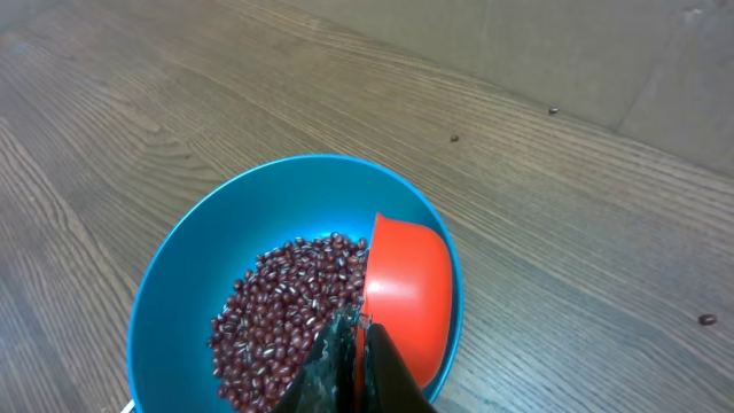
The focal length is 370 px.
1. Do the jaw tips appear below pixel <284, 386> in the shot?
no
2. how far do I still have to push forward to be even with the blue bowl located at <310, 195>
about 15.5 centimetres
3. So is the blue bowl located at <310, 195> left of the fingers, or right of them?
left
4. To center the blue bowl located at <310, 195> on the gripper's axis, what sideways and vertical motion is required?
left: 3.7 centimetres and down: 2.6 centimetres
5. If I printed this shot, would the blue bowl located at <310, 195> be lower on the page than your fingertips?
no
